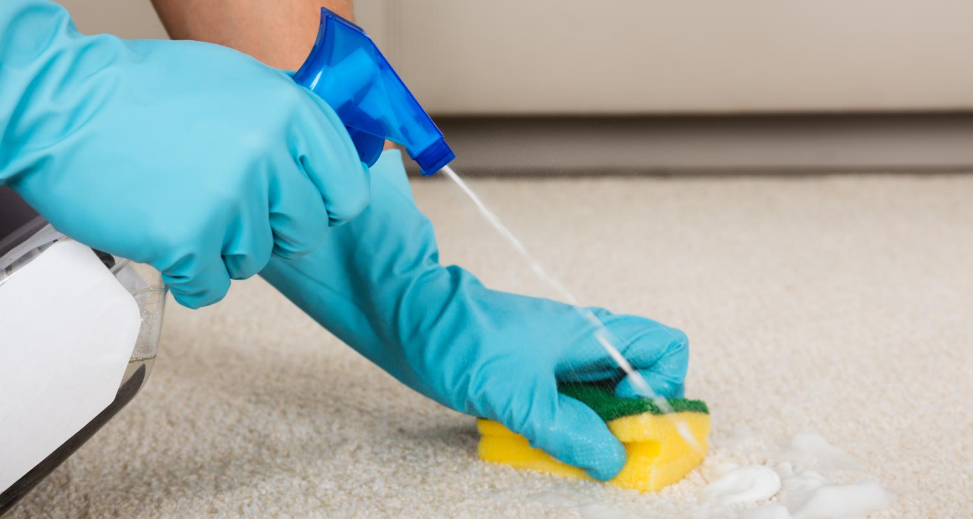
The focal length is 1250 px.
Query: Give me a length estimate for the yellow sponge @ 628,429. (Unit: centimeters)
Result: 10.5
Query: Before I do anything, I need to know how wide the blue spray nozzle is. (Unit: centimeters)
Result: 2.9
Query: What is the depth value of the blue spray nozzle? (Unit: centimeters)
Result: 51.4
